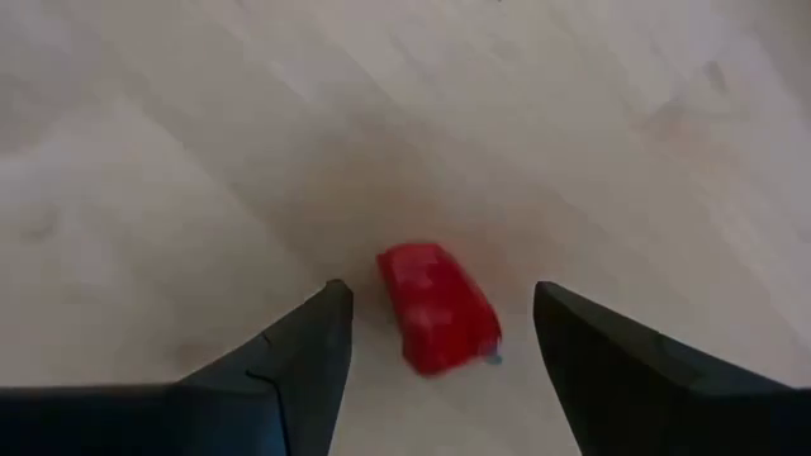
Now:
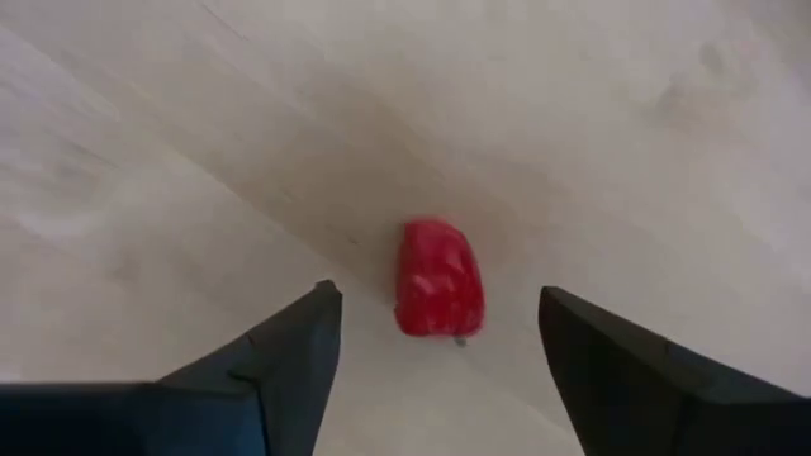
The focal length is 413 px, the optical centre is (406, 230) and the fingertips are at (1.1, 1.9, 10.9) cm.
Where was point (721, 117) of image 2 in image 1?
[721, 141]
